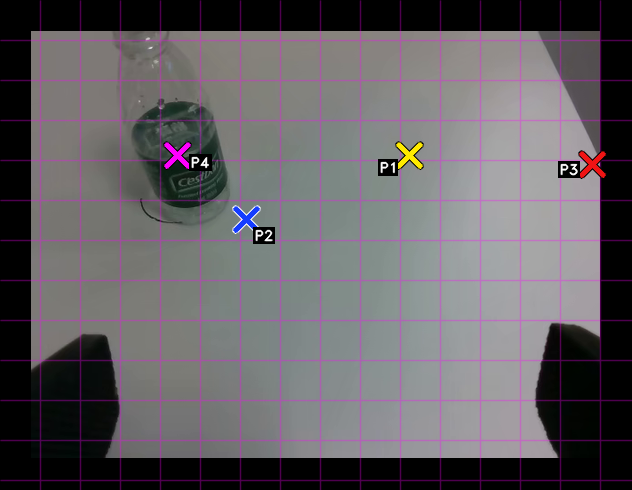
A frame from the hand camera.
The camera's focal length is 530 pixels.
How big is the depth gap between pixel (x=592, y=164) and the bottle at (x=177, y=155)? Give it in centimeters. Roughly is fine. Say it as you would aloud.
Ten centimetres
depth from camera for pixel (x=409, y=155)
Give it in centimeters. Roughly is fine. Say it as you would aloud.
Forty-nine centimetres
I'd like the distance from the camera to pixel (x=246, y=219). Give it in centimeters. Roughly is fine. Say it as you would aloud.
Forty-four centimetres
